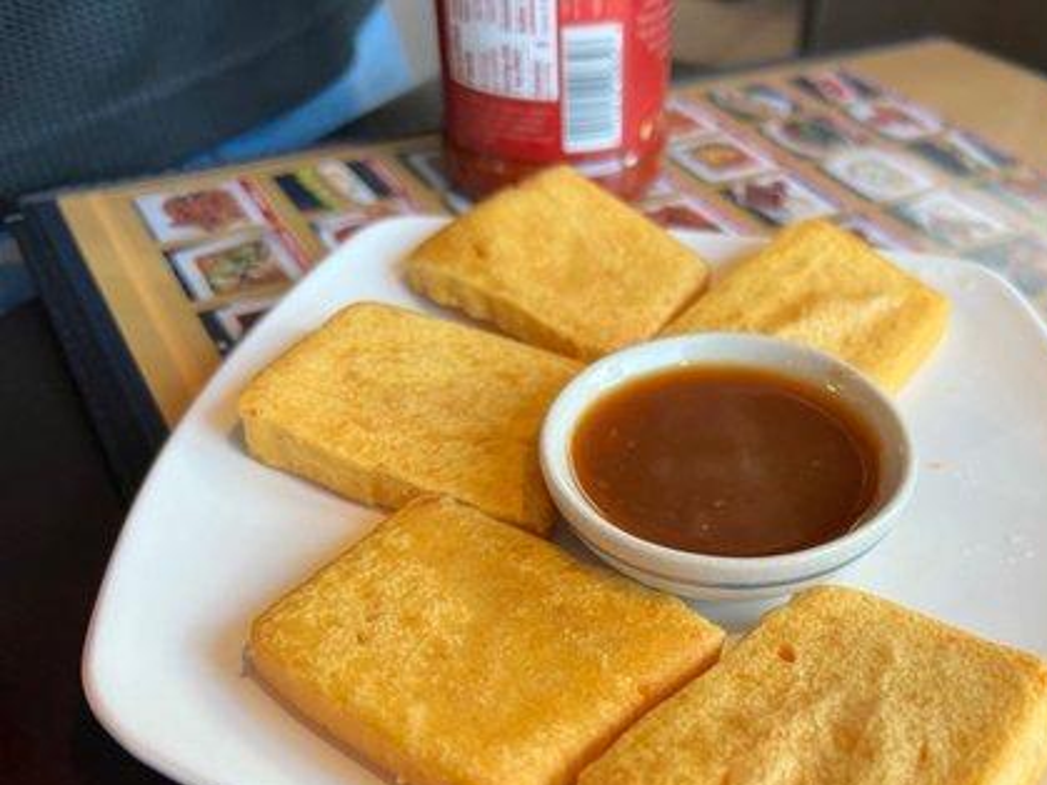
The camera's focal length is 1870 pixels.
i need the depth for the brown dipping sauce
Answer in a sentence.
The distance between the lens and the brown dipping sauce is 400 mm.
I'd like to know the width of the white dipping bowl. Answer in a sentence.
The estimated width of the white dipping bowl is 75 mm.
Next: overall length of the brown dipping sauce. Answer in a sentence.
End to end, the brown dipping sauce spans about 66 mm.
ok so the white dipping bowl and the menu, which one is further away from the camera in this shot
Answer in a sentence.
In this photo, of the white dipping bowl and the menu, the more distant one is the menu.
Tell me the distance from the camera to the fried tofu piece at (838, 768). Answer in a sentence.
From where the picture was taken, the fried tofu piece at (838, 768) is about 332 mm away.
